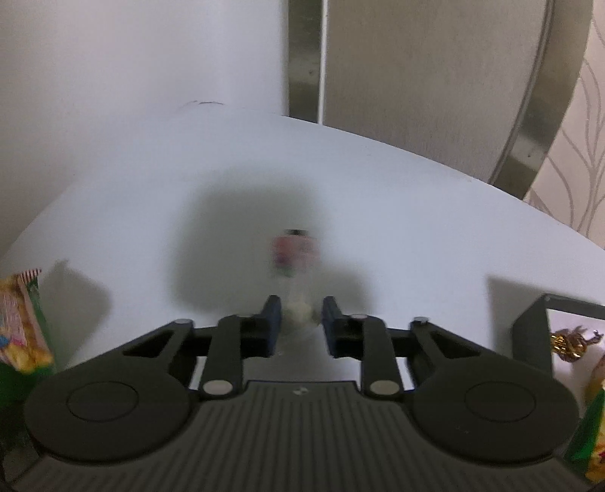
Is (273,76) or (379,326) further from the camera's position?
(273,76)

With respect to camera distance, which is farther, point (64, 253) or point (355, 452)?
point (64, 253)

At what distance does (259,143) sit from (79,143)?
29.3 cm

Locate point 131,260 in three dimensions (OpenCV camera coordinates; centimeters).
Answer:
(-13.6, 1.8, 19.8)

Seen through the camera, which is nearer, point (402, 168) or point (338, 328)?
point (338, 328)

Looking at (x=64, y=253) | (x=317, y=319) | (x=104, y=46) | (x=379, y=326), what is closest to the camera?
(x=379, y=326)

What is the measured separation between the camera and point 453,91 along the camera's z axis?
285mm

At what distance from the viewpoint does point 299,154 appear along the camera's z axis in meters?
0.288

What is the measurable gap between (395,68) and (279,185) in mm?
230

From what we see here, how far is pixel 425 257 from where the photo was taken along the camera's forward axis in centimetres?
20.4

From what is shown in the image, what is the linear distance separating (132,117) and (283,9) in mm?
308

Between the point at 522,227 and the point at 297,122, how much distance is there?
0.292 meters

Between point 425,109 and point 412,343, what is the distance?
34.2 cm

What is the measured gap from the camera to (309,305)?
0.158m

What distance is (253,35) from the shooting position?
0.409 meters

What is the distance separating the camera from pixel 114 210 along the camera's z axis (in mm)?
235

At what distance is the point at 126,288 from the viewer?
18.0 centimetres

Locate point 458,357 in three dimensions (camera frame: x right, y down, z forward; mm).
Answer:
(47, 36, 70)

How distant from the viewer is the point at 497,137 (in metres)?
0.288

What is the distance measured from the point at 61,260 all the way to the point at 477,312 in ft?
1.166

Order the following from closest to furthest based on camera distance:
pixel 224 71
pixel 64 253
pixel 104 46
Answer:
pixel 64 253
pixel 104 46
pixel 224 71

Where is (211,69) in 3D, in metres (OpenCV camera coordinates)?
(-0.179, -0.336, 0.474)

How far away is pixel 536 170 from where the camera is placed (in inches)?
10.65
